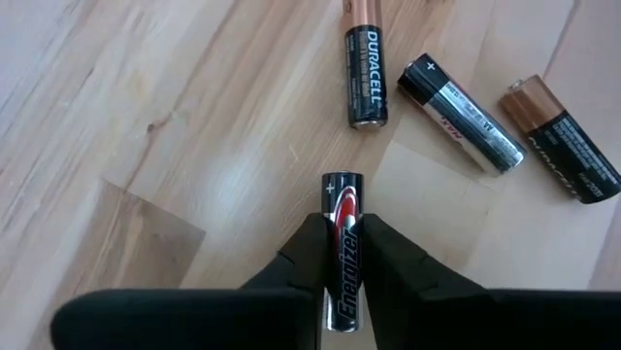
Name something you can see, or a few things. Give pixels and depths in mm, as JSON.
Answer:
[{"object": "black Energizer battery", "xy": [339, 250], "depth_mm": 92}]

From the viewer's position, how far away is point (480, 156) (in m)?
0.106

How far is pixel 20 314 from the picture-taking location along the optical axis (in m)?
0.102

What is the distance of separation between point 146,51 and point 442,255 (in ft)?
0.417

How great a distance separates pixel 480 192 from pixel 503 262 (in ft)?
0.084

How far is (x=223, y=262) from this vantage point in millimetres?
106

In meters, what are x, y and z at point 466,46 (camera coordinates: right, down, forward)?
(0.057, -0.049, 0.116)

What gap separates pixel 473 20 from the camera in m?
0.117

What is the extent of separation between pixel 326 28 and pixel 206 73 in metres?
0.046

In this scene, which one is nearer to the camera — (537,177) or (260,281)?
(260,281)

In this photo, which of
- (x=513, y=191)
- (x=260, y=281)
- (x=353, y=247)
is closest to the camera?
(x=260, y=281)

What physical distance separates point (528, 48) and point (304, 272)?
119 millimetres

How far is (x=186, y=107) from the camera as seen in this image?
109 millimetres

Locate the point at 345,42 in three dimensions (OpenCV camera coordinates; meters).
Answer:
(0.011, -0.047, 0.108)

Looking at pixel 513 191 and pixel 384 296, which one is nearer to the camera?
pixel 384 296

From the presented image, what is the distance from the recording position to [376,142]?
4.41 inches

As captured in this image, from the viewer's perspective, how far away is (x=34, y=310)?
102 millimetres

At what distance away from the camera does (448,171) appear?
0.113 m
